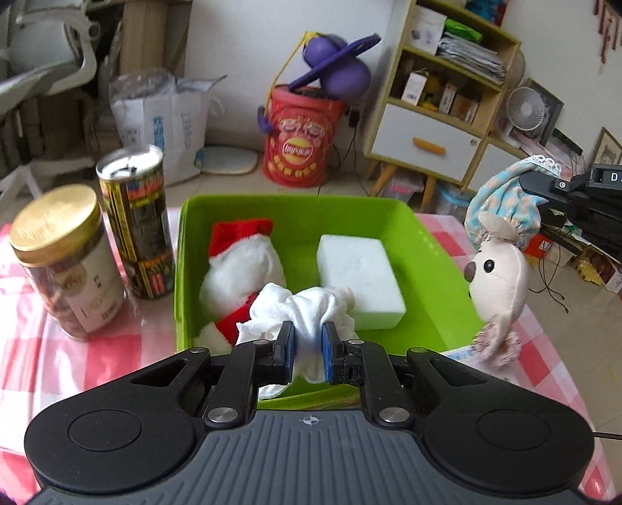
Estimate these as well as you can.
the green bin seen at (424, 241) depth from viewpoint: 30.3 centimeters
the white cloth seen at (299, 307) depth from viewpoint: 14.7 centimeters
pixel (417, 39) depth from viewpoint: 64.6 centimeters
